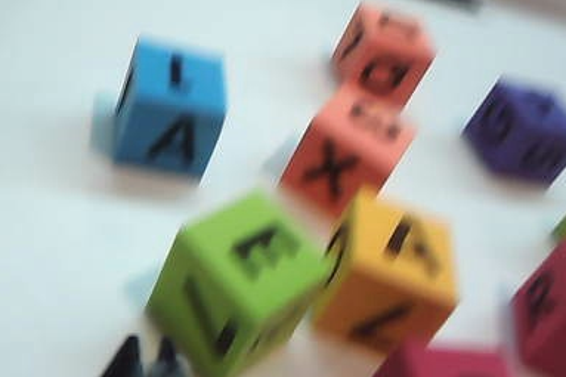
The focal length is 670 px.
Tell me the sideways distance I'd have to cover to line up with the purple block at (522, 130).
Lining my fingers up with the purple block at (522, 130) takes a sideways move of 0.215 metres right.
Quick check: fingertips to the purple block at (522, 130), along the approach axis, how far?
Only counting the approach direction, the purple block at (522, 130) is forward of the fingertip plane by 0.323 metres.
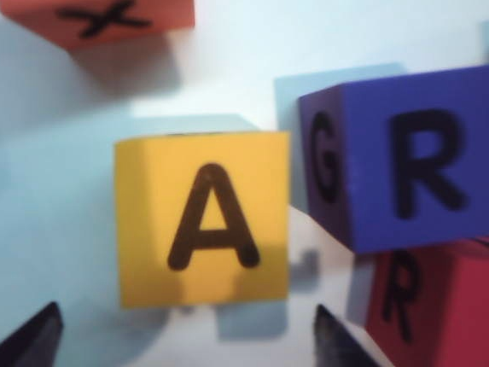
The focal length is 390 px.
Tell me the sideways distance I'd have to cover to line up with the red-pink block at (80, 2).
Lining my fingers up with the red-pink block at (80, 2) takes a sideways move of 0.028 metres left.
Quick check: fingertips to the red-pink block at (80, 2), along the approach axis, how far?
Only counting the approach direction, the red-pink block at (80, 2) is forward of the fingertip plane by 0.044 metres.
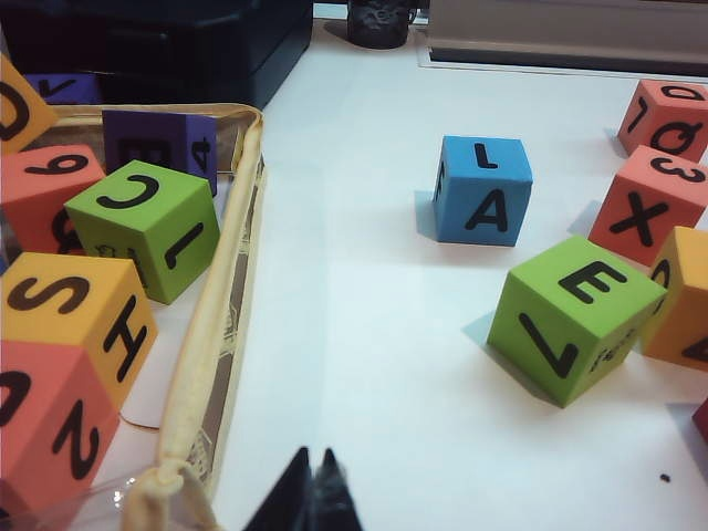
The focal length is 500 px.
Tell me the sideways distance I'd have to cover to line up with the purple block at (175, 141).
Lining my fingers up with the purple block at (175, 141) takes a sideways move of 0.104 metres left.
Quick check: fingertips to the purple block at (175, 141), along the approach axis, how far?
Only counting the approach direction, the purple block at (175, 141) is forward of the fingertip plane by 0.229 metres.
